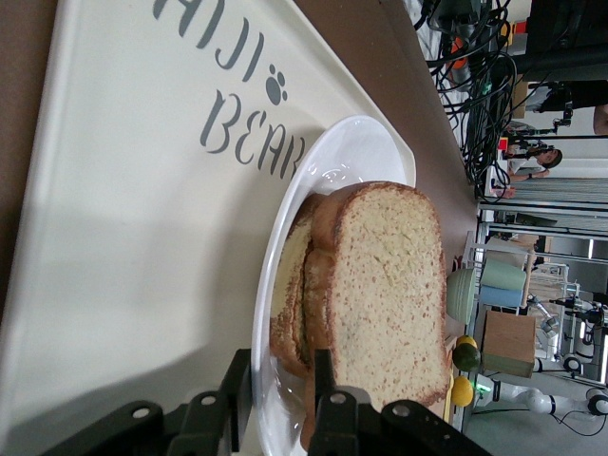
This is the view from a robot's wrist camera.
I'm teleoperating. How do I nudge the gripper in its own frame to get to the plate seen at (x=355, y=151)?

4.0 cm to the right; 10.6 cm up; 7.5 cm forward

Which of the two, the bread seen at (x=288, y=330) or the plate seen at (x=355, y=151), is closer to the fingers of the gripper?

bread

